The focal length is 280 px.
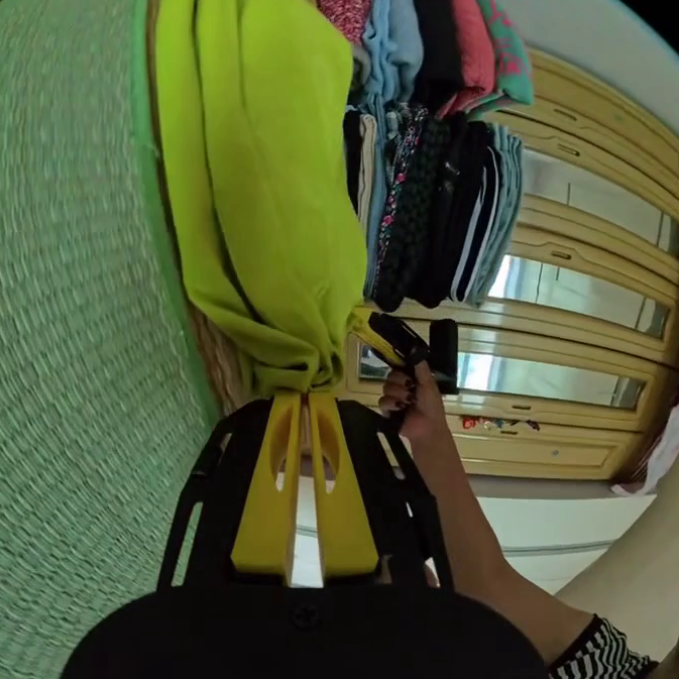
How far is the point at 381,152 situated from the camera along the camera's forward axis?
48.9 cm

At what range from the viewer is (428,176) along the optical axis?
0.486 meters

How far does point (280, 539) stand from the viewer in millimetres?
57

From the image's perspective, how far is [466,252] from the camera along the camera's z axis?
51.4 centimetres

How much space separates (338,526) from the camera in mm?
62

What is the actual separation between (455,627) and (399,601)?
0.045 ft

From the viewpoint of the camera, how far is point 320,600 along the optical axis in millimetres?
39

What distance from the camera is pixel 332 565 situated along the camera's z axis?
5.2 centimetres

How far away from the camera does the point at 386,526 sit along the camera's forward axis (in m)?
0.063

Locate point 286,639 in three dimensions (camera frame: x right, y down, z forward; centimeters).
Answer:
(-0.8, 5.3, 3.1)

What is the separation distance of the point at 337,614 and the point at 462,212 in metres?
0.591

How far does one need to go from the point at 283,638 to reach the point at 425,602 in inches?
1.16

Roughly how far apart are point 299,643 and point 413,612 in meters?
0.023

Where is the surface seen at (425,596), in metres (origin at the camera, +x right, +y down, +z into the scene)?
(0.020, 0.051, 0.041)

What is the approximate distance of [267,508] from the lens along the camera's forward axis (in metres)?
0.065

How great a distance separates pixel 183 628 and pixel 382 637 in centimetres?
3.9

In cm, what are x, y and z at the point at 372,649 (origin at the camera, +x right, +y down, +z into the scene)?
(0.8, 5.4, 3.0)
